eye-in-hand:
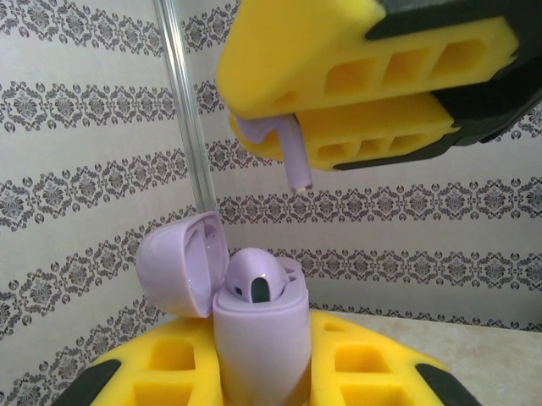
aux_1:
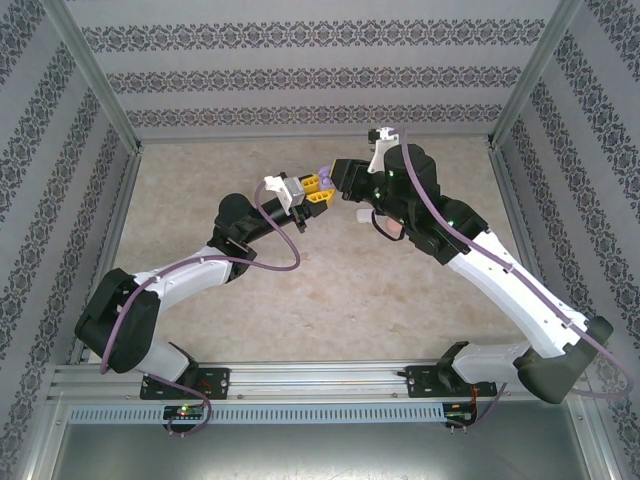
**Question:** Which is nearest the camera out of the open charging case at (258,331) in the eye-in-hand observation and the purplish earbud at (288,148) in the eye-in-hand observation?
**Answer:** open charging case

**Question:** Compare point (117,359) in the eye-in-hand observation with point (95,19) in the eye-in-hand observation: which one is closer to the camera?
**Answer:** point (117,359) in the eye-in-hand observation

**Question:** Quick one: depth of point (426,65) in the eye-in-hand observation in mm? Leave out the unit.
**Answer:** 69

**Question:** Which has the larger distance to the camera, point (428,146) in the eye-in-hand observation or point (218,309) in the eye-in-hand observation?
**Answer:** point (428,146) in the eye-in-hand observation

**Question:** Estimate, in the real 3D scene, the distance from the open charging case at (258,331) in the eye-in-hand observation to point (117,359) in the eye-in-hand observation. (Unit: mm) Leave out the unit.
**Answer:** 28

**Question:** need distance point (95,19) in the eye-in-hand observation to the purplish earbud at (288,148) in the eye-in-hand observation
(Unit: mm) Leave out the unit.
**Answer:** 671

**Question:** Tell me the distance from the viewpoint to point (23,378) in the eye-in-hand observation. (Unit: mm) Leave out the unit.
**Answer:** 463

